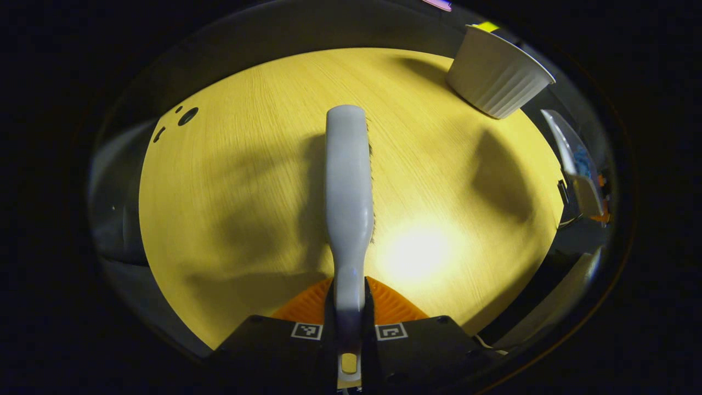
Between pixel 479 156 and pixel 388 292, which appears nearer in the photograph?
pixel 388 292

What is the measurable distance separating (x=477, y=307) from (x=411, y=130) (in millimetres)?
277

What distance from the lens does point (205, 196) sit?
14.8cm

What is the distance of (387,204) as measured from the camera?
16.6 centimetres

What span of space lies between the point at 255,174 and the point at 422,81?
0.344 meters

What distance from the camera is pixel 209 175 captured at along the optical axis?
0.155 metres

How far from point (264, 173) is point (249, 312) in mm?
168

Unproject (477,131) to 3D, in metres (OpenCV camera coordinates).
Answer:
(0.219, -0.134, 0.219)

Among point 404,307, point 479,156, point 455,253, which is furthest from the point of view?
point 479,156

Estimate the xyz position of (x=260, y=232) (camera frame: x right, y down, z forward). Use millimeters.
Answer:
(-84, 34, 147)

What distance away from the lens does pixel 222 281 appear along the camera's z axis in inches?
5.01

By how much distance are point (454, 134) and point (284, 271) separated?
289 millimetres

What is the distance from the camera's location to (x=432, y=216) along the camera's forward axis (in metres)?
0.167

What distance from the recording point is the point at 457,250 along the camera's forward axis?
15.9cm

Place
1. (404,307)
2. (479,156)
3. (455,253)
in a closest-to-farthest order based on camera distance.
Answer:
(404,307)
(455,253)
(479,156)

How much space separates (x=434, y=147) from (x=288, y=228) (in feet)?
0.648

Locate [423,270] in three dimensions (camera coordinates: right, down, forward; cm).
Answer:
(7.3, 7.9, 15.1)

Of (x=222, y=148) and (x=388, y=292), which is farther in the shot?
(x=222, y=148)

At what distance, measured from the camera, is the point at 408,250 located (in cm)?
15.5

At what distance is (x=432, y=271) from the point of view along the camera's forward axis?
0.151m

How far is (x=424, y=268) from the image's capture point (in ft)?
0.497

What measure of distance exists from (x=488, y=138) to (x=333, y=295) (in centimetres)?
34.6

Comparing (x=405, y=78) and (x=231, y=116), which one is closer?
(x=231, y=116)
